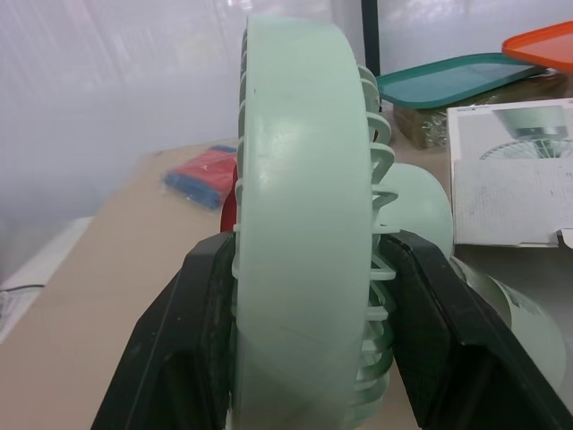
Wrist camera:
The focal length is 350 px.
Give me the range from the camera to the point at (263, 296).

About 6 cm.

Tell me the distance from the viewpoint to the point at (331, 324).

It's about 6 cm away.

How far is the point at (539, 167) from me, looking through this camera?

27 cm from the camera.

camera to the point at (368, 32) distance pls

Close to 67 cm.

